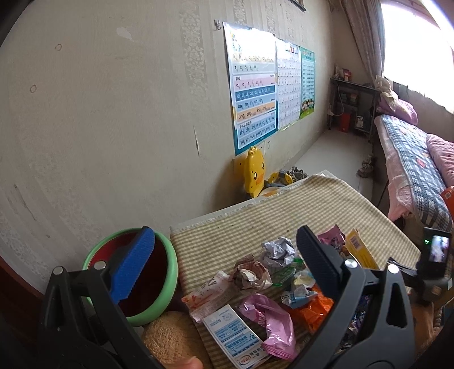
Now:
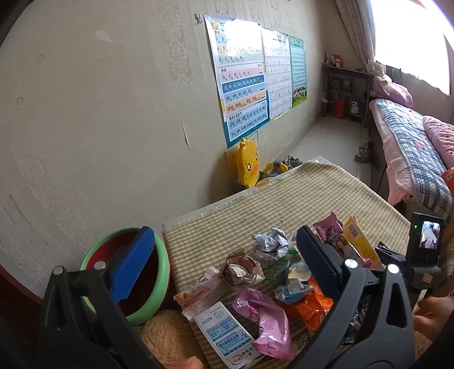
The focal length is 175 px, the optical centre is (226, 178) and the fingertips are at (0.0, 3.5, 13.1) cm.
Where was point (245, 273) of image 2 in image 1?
[255, 278]
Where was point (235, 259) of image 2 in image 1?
[246, 265]
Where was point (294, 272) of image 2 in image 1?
[299, 279]
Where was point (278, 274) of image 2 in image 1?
[285, 280]
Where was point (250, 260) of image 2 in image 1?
[260, 266]
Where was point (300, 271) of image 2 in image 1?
[305, 278]
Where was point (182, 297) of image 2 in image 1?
[191, 299]
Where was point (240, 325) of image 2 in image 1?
[248, 327]
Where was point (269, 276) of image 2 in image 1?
[275, 282]
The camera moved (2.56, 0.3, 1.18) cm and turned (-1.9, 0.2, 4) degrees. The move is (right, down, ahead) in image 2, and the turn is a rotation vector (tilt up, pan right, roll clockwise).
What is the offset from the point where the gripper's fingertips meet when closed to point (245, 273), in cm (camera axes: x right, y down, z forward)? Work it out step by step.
Match in image 1: (255, 278)
Lens distortion: too large to triangulate
Depth by eye: about 21.5 cm
Right of the camera: about 2.6 cm
Down from the camera: about 13.1 cm
Offset = (right, down, depth) - fingertips = (2.6, 13.1, 21.5) - (0.0, 3.5, 13.1) = (2.6, 9.6, 8.4) cm
Between the fingers? no
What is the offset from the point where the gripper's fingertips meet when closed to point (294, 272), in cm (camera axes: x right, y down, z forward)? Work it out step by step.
Match in image 1: (299, 279)
Lens distortion: too large to triangulate
Depth by eye: about 23.6 cm
Right of the camera: about 11.0 cm
Down from the camera: about 15.0 cm
Offset = (right, down, depth) - fingertips = (11.0, 15.0, 23.6) - (0.0, 3.5, 13.1) = (11.0, 11.5, 10.5) cm
Between the fingers? no
